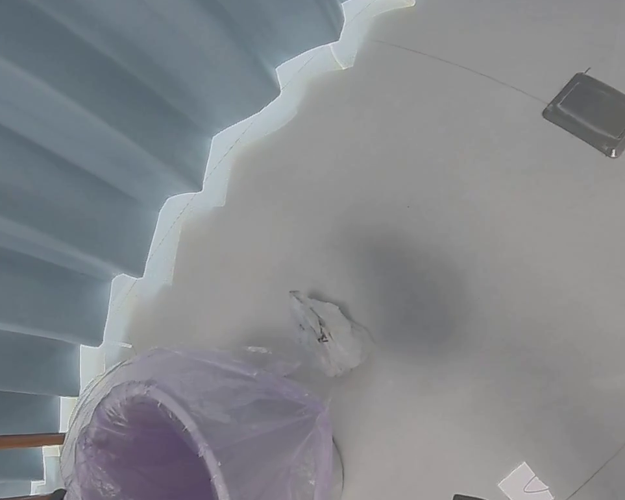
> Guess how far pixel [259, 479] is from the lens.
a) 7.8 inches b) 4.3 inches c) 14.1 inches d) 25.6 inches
a)
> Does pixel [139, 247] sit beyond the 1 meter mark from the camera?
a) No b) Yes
a)
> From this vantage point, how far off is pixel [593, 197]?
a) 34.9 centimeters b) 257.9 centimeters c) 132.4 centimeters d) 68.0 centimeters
a)
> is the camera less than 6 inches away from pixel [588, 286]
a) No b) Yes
a)
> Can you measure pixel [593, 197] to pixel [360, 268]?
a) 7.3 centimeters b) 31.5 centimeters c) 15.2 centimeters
b)
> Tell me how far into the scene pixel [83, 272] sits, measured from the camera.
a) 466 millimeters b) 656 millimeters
b)
